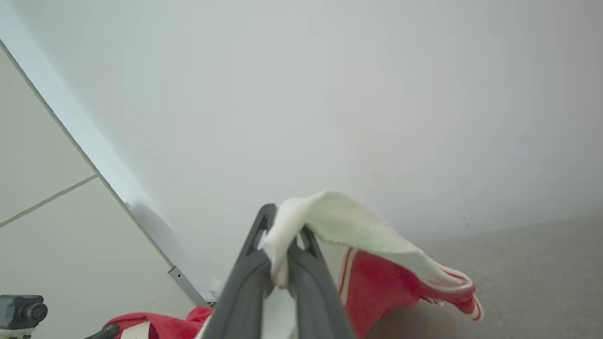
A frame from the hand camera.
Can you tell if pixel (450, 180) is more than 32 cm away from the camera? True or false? True
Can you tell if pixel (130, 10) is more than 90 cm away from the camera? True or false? False
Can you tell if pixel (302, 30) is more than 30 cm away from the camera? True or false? True
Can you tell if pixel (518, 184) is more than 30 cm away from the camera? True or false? True
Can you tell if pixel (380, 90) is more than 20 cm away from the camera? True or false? True
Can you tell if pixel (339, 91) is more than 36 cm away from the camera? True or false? True
